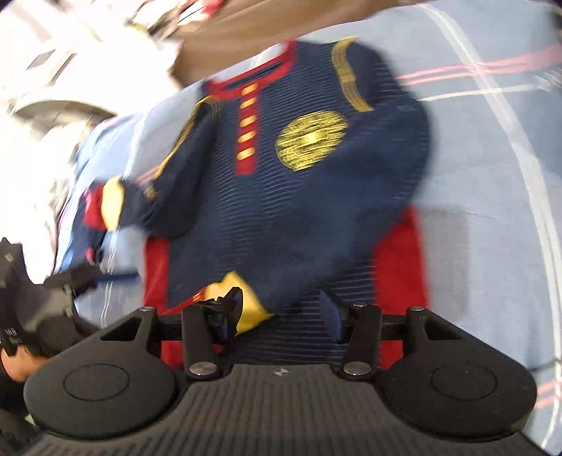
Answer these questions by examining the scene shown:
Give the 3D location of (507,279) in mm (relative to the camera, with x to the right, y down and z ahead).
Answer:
(200, 40, 168)

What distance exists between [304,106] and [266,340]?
25.1 cm

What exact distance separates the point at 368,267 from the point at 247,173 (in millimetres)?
163

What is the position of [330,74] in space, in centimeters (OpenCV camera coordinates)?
(5.4, -19.0, 26.3)

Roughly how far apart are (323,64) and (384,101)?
0.324ft

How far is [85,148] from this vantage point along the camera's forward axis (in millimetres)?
529

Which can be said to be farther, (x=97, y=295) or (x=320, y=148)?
(x=97, y=295)

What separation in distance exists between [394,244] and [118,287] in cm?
38.8

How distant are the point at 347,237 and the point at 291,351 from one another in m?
0.112

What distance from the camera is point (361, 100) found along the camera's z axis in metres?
0.240

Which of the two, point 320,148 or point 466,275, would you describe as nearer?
point 466,275

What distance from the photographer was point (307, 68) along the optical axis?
0.279 meters

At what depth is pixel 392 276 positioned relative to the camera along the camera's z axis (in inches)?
8.08

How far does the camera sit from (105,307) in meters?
0.348

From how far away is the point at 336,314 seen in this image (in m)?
0.098

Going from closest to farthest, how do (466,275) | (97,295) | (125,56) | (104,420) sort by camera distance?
(104,420) < (466,275) < (97,295) < (125,56)

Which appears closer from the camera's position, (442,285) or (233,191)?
(442,285)

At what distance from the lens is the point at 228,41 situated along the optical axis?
80.3 cm

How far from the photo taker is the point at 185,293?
28.6 cm

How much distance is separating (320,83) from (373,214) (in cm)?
17.2

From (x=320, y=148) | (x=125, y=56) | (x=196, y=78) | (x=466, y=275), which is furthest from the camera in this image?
(x=196, y=78)

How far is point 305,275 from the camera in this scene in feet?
0.729

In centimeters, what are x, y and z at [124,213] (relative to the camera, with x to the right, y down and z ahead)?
(-25.8, -3.4, 35.9)
